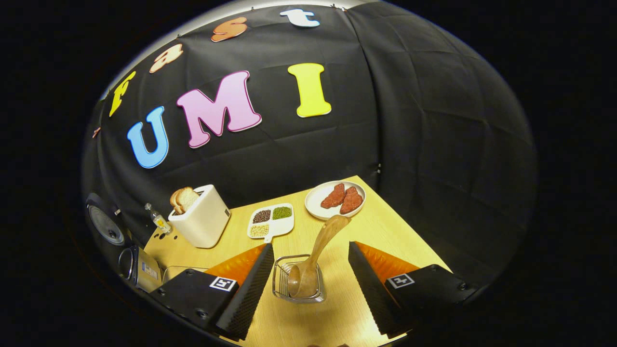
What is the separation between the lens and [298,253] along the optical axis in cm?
33.2

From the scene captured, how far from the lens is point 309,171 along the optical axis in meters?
0.731

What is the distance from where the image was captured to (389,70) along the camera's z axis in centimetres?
51.6

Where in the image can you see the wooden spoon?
(311, 261)

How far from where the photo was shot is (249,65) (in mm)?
461

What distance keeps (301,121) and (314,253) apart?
1.929 feet

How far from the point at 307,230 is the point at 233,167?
0.442m

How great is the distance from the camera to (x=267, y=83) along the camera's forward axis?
524 mm

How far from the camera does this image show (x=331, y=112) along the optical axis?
2.144 feet

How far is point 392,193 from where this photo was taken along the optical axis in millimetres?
836

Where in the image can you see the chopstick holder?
(321, 296)

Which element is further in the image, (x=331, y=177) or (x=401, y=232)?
(x=331, y=177)

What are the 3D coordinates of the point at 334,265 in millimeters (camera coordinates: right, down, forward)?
(55, 216, 281)

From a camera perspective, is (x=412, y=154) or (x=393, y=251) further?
(x=412, y=154)

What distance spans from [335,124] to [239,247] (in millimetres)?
682

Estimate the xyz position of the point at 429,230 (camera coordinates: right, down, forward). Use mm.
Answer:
(688, 345, 637)

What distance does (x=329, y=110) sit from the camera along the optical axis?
25.47 inches

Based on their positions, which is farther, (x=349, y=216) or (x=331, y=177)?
(x=331, y=177)

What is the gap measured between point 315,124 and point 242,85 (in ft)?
1.275
